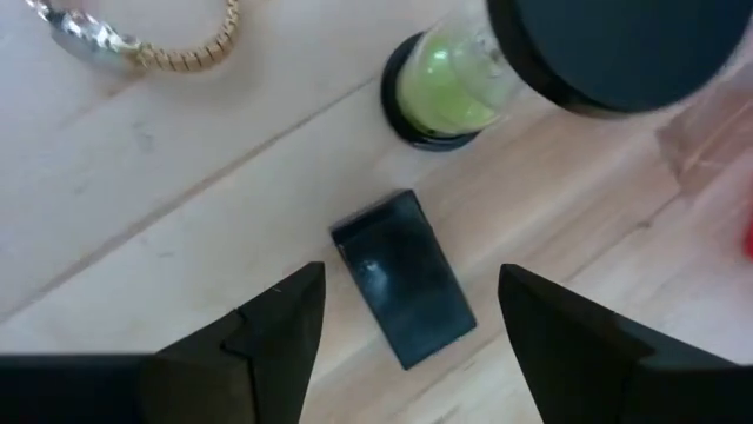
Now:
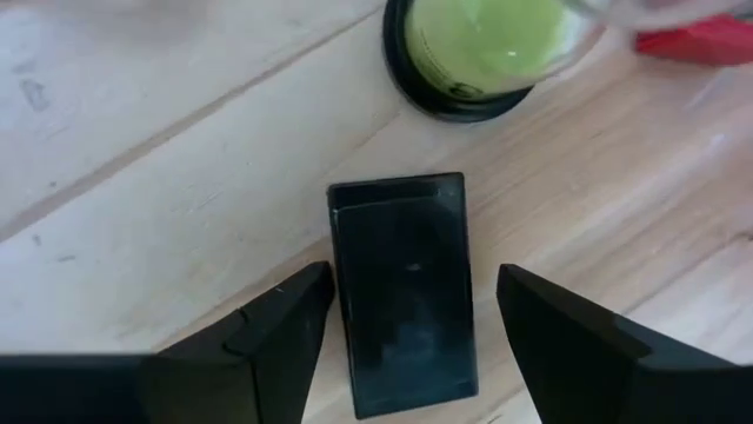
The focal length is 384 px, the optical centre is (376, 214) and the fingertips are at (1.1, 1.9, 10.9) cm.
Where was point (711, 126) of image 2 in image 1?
[615, 149]
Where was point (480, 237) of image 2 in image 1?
[454, 231]
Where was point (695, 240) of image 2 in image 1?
[609, 229]
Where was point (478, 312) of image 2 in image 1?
[462, 280]
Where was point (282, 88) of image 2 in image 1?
[313, 131]
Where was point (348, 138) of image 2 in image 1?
[360, 163]
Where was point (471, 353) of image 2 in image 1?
[466, 303]
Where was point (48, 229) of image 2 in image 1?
[152, 234]
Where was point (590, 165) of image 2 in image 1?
[529, 178]
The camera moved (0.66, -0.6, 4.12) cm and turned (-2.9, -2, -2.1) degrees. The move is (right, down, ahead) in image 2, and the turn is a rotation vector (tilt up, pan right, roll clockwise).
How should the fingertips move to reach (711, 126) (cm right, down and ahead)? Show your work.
Match in image 1: (615, 149)
Lens distortion: small
Corrected for the turn = (615, 149) rotated by (2.9, 2, 2.1) degrees = (639, 136)
Parallax in x = 639 − 711 = -72 px
Pixels from centre = 639 − 376 = 263 px
Depth = (focal length × move right − pixels from centre × move ahead) / parallax = (384 × 0.66 − 263 × 4.12) / (-72) = (253.44 − 1083.56) / (-72) = -830.12 / (-72) = 11.5 cm
Right of the camera = (x − centre x) × depth / focal length = (711 − 376) × 11.5 / 384 = 10.0 cm
Down from the camera = (y − centre y) × depth / focal length = (126 − 214) × 11.5 / 384 = -2.6 cm
From the fingertips = (right, down, depth) − fingertips = (10.0, -2.6, 11.5) − (1.1, 1.9, 10.9) = (8.9, -4.5, 0.6) cm
Is that point where the fingertips would close? no
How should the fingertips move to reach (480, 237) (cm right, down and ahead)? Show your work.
Match in image 1: (454, 231)
Lens distortion: small
Corrected for the turn = (454, 231) rotated by (2.9, 2, 2.1) degrees = (468, 215)
Parallax in y = 215 − 237 = -22 px
Pixels from centre = 215 − 214 = 1 px
Depth = (focal length × move down − pixels from centre × move ahead) / parallax = (384 × (-0.6) − 1 × 4.12) / (-22) = (-230.4 − 4.12) / (-22) = -234.52 / (-22) = 10.7 cm
Right of the camera = (x − centre x) × depth / focal length = (480 − 376) × 10.7 / 384 = 2.9 cm
Down from the camera = (y − centre y) × depth / focal length = (237 − 214) × 10.7 / 384 = 0.6 cm
From the fingertips = (right, down, depth) − fingertips = (2.9, 0.6, 10.7) − (1.1, 1.9, 10.9) = (1.8, -1.3, -0.2) cm
Is that point where the fingertips would close? maybe
